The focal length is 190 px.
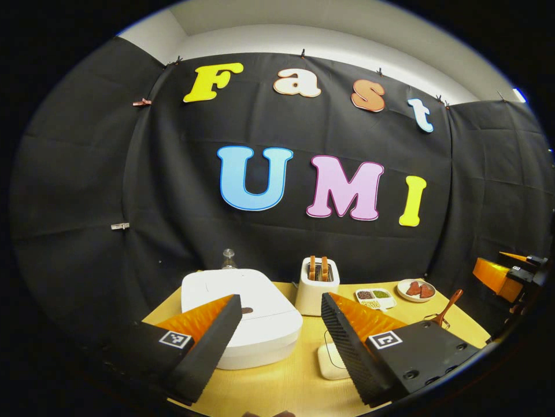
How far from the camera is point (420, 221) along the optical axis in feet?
2.377

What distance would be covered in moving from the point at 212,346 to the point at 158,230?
0.849m

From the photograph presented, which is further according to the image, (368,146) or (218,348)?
(368,146)

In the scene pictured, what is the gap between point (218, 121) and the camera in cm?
73.3

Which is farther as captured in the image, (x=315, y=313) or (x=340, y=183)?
(x=340, y=183)

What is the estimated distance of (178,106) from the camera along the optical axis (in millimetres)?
714

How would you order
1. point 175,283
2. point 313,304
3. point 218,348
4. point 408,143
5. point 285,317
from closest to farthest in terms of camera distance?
1. point 218,348
2. point 285,317
3. point 313,304
4. point 408,143
5. point 175,283

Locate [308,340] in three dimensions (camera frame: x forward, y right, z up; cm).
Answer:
(38.6, 8.6, -41.5)

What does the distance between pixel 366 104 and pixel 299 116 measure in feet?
1.183

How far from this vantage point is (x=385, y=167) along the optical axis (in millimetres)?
719

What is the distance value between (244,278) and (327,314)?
1.311 ft

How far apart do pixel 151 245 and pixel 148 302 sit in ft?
1.210

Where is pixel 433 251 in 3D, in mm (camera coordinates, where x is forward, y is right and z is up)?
(733, 876, -263)

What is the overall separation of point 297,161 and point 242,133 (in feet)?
0.915

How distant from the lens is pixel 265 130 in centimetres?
74.2

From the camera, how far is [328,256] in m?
0.773

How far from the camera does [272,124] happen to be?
74.0cm

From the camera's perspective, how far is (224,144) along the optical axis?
2.443 ft

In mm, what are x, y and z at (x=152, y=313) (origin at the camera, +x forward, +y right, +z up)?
(395, -398, -372)

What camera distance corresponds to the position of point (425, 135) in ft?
2.172

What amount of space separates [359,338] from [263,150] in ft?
2.558

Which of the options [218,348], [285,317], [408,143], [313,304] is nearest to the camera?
[218,348]

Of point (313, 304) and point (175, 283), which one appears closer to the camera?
point (313, 304)
